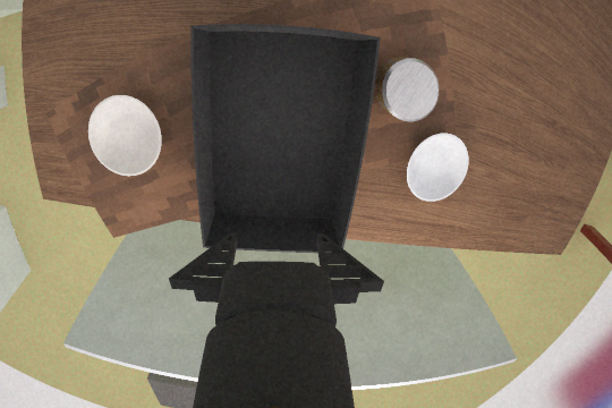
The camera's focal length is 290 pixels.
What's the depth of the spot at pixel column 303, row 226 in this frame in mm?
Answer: 436mm.
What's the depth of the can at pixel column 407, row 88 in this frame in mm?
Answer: 317mm.
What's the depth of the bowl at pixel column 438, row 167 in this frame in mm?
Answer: 403mm.
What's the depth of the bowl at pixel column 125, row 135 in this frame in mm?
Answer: 386mm.
